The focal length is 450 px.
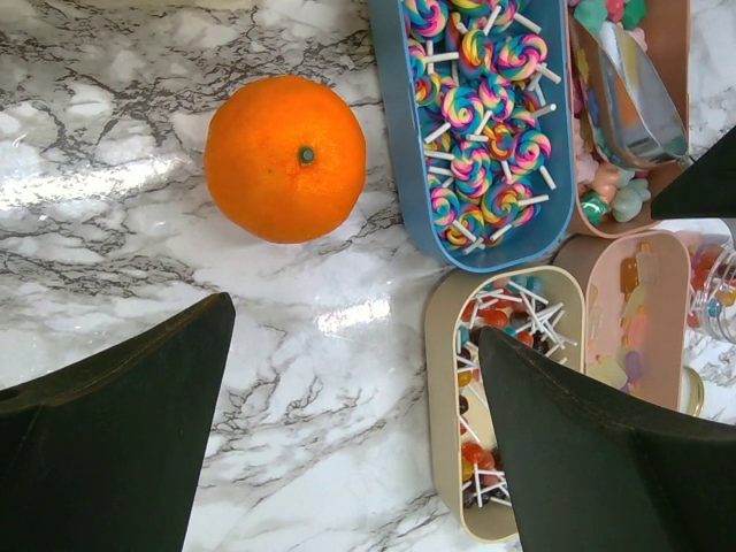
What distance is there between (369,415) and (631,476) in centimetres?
24.8

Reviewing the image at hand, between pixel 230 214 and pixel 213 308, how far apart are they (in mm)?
71

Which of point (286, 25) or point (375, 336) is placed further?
point (375, 336)

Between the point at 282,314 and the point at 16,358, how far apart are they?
0.13 metres

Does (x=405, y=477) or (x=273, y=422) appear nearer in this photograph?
(x=273, y=422)

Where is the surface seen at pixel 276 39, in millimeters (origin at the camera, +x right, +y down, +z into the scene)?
(-50, -128, 236)

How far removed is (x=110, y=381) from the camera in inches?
3.51

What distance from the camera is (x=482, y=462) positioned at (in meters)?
0.32

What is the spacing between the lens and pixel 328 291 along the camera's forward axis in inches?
10.76

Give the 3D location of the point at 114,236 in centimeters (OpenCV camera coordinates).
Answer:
(-13.0, -2.3, 22.6)

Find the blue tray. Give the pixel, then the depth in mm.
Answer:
(390, 128), 257 mm

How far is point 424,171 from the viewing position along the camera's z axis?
0.766 ft

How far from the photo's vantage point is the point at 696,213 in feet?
0.84

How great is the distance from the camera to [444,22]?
0.793 feet

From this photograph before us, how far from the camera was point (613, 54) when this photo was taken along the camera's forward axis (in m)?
0.26

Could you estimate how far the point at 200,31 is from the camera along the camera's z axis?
22.3 cm

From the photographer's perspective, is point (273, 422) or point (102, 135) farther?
point (273, 422)

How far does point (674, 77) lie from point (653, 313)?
0.567ft
